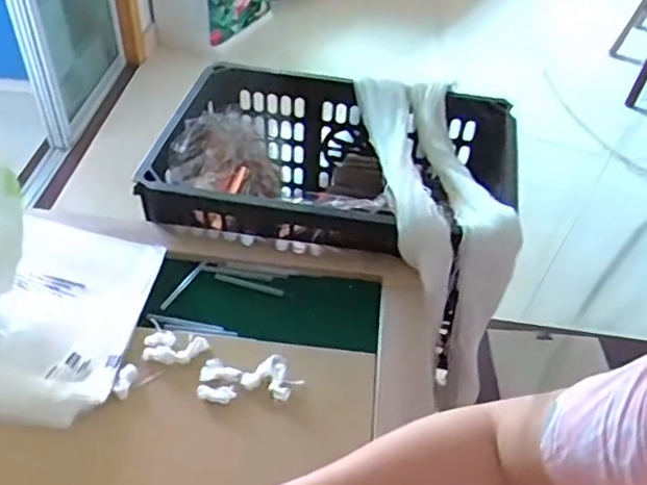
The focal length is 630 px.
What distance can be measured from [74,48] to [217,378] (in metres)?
2.171

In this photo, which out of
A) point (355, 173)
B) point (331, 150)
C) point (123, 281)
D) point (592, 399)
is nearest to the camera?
point (592, 399)

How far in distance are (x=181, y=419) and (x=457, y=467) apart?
248 mm

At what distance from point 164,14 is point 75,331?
7.801ft

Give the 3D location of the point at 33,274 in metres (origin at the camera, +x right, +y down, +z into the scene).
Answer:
(-0.308, 0.034, 0.670)

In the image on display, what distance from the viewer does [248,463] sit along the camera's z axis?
0.531 metres

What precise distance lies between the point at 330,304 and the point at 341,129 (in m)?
0.374

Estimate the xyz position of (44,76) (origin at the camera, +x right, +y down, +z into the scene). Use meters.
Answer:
(-0.931, -0.554, 2.101)

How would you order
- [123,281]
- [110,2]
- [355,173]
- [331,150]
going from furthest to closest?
[110,2] > [331,150] > [355,173] > [123,281]

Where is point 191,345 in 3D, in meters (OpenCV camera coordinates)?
(-0.127, 0.099, 0.606)

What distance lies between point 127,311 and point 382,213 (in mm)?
295

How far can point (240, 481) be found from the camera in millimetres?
519

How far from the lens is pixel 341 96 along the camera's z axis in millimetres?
939

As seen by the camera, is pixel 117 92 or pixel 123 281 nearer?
pixel 123 281

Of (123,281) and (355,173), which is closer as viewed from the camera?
(123,281)

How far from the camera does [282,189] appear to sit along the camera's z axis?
3.445 ft

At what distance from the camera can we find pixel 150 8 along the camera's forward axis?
267.5 cm

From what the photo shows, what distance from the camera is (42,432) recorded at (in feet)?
1.756

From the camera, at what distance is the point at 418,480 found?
1.439ft

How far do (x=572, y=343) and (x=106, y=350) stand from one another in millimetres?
805

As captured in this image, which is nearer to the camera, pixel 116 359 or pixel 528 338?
pixel 116 359

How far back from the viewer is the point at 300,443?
551 millimetres

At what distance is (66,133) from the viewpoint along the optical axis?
2210 mm
